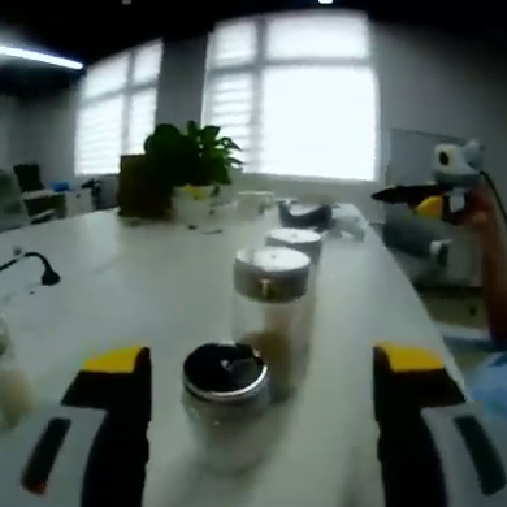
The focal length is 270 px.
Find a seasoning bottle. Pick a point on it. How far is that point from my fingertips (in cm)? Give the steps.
Where the fingertips would meet: pixel (258, 335), depth: about 12.4 cm
Seasoning bottle: pixel (269, 273), depth: about 17.2 cm
Ahead = object depth - fingertip depth = 17.2 - 12.4 = 4.8 cm
Right of the fingertips: about 0.6 cm
Down from the fingertips: about -2.3 cm
Straight-line distance = sqrt(ahead^2 + right^2 + down^2) = sqrt(4.8^2 + 0.6^2 + (-2.3)^2) = 5.4 cm
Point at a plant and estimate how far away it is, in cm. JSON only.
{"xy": [194, 156], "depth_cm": 92.6}
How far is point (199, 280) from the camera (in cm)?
45.1
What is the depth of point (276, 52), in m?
2.292
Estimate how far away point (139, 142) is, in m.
2.977
